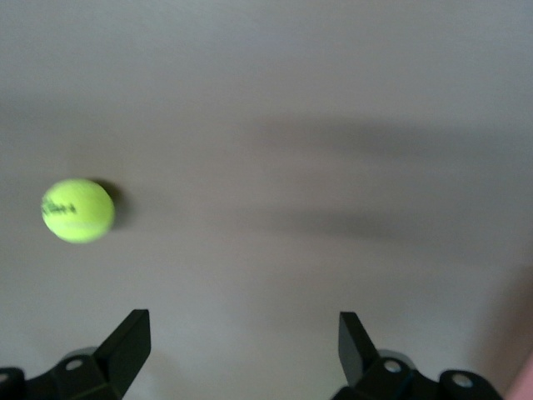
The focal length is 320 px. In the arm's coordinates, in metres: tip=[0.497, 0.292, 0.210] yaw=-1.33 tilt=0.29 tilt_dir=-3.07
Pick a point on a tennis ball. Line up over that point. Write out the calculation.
Tennis ball: at (77, 207)
Going straight down, the gripper lands at: (265, 180)
Gap right in the image ≈ -0.188 m
Gap up in the image ≈ -0.011 m
Image right, in the arm's axes = (cos(yaw), sin(yaw)) = (cos(-1.33), sin(-1.33)) = (0.238, -0.971)
Image up, in the arm's axes = (-sin(yaw), cos(yaw)) = (0.971, 0.238)
Move = gap right × image right + gap up × image up = -0.188 × (0.238, -0.971) + (-0.011) × (0.971, 0.238) = (-0.055, 0.180) m
Goal = tip + move = (0.497, 0.292) + (-0.055, 0.180) = (0.442, 0.472) m
Distance to move = √((-0.055)² + 0.180²) = 0.188 m
Lined up before moving (within 0.02 m)? 0.188 ≥ 0.02, so no
